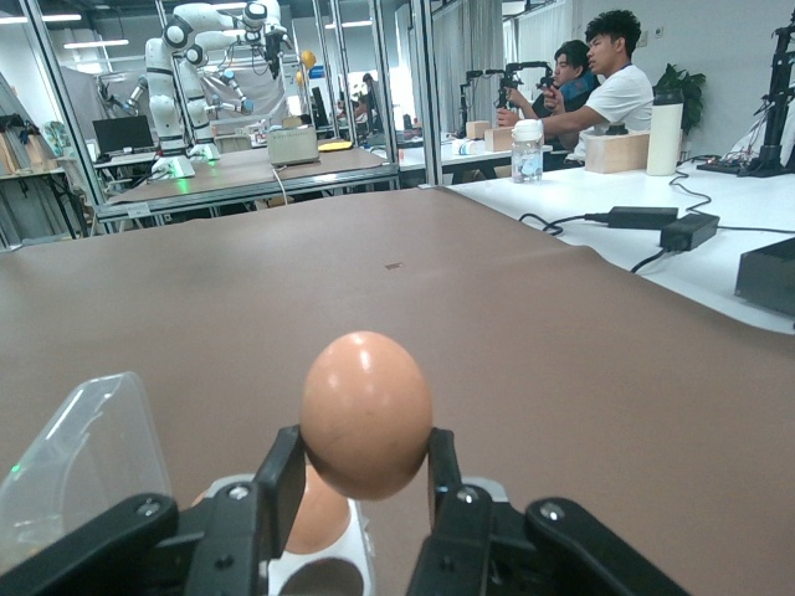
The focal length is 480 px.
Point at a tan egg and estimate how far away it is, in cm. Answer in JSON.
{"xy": [365, 409], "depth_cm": 14.7}
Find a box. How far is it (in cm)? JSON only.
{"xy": [622, 152], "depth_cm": 141.7}
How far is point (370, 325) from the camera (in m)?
0.587
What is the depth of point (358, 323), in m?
0.595
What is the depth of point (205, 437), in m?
0.408
